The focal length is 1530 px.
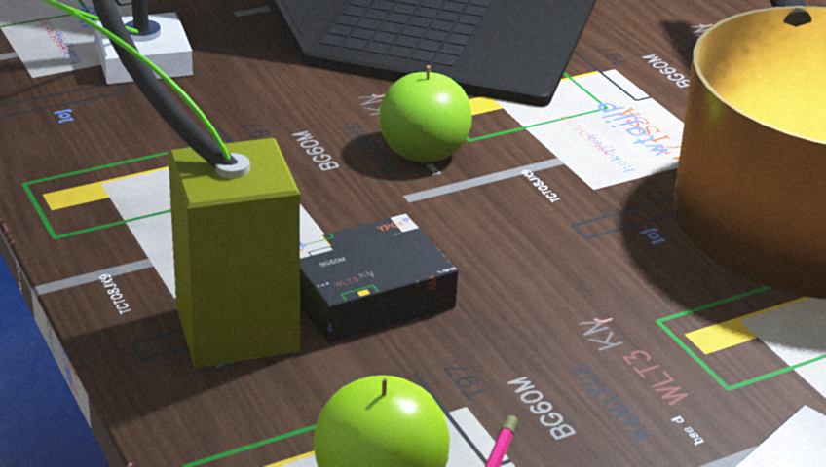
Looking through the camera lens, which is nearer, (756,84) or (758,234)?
(758,234)

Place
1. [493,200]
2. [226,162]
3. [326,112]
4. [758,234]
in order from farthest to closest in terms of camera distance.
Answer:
[326,112] → [493,200] → [758,234] → [226,162]

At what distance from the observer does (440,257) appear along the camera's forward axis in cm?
95.7

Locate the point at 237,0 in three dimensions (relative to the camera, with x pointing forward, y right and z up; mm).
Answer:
(1315, -151, 201)

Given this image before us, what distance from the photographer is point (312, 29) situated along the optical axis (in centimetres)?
123.5

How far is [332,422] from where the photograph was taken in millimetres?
785

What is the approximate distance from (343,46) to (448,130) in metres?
0.19

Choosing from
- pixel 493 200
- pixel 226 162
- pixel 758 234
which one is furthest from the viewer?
pixel 493 200

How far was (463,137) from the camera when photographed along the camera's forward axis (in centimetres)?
108.7

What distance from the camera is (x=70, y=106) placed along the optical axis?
1.15m

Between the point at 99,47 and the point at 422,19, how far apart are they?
26.5 centimetres

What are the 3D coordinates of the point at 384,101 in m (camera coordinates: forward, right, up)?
(1.088, -0.020, 0.094)

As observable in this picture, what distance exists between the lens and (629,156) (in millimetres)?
1127

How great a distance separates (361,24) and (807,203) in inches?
17.61

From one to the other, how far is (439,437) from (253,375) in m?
0.16

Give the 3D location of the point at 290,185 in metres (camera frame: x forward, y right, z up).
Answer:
(0.857, -0.069, 0.027)

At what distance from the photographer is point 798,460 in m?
0.72

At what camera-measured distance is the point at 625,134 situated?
115.3 cm

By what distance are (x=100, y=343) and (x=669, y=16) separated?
0.63 meters

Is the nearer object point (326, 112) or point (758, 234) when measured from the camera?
point (758, 234)

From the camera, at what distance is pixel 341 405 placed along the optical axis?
788 mm

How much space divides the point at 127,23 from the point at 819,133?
1.771ft

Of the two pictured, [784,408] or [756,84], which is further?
[756,84]
